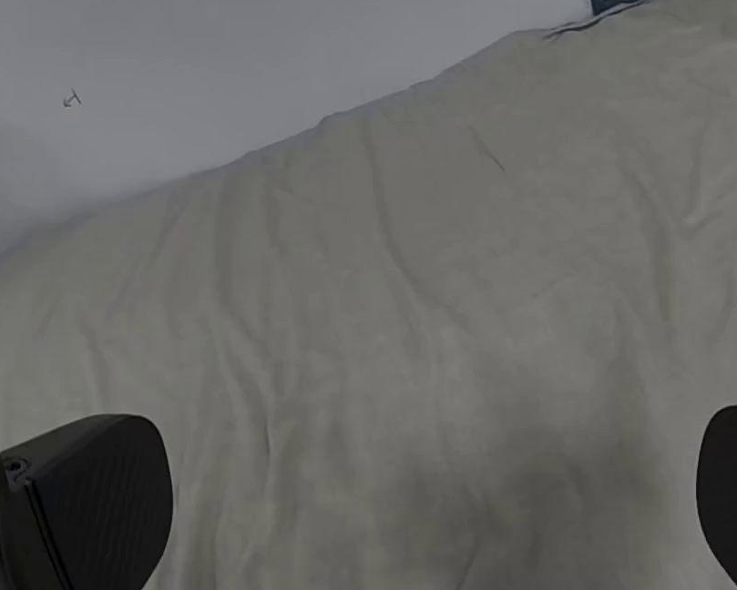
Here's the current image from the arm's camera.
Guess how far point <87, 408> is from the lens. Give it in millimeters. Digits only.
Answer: 526
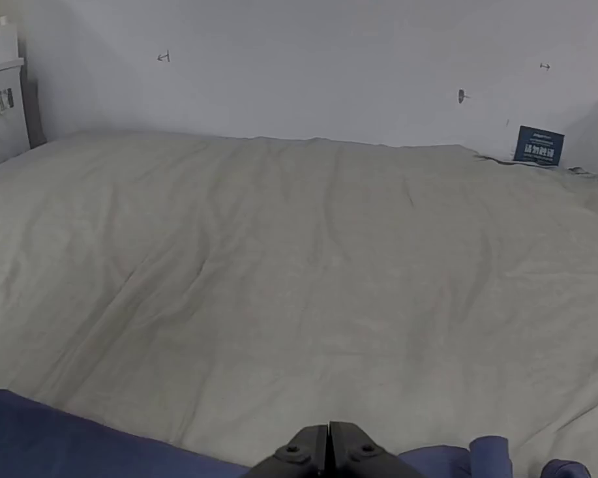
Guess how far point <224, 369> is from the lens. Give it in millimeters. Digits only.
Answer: 314
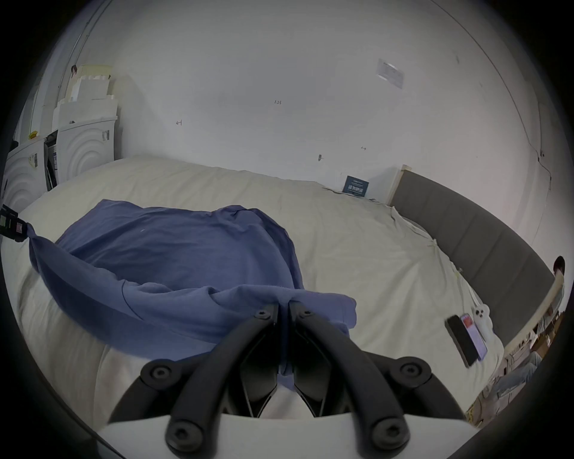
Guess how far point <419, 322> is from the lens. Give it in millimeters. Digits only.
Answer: 261
